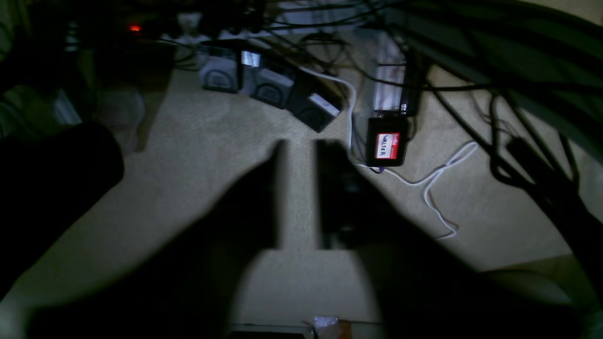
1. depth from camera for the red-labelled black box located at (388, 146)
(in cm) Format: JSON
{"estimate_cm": 63.0}
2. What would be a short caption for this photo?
Dim, cluttered surface with cables
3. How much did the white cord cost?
Can't tell from the photo
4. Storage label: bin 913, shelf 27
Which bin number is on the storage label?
The bin number on the label is 913.
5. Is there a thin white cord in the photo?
Yes, a thin white cord lies on the surface.
